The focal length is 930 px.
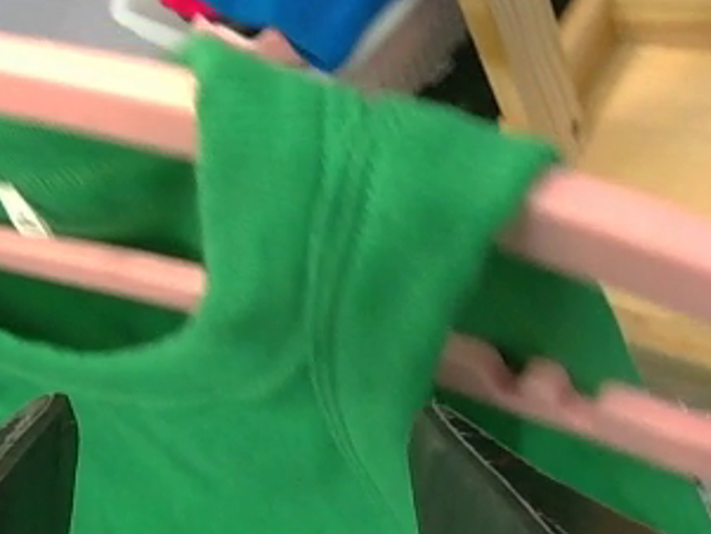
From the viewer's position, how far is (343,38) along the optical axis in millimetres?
559

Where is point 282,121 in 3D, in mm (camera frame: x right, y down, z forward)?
(-11, -21, 136)

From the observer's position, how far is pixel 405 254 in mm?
139

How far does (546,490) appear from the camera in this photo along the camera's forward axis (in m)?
0.105

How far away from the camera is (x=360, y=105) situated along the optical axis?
13.3 cm

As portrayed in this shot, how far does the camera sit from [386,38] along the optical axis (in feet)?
1.878

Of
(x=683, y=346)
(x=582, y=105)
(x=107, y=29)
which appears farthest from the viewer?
(x=107, y=29)

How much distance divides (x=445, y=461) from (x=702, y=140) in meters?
0.484

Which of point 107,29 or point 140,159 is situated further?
point 107,29

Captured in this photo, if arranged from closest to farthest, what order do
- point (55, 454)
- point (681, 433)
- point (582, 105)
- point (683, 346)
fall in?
1. point (55, 454)
2. point (681, 433)
3. point (683, 346)
4. point (582, 105)

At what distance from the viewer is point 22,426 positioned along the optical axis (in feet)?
0.416

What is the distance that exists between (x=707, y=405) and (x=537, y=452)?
0.944ft

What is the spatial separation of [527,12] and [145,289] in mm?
335

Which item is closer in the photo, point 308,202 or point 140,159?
point 308,202

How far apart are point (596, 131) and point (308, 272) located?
0.474 m

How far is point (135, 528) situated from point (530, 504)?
0.872ft

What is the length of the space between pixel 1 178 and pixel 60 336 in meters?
0.081

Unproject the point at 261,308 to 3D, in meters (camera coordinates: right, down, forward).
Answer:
(-0.017, 0.007, 0.164)

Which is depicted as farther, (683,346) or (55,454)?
(683,346)

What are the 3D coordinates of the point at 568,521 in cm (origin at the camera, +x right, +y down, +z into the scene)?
(2.1, 2.6, 9.6)

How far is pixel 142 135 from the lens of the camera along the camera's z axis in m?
0.147

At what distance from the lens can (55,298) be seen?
10.34 inches

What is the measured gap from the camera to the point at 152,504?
0.320 metres
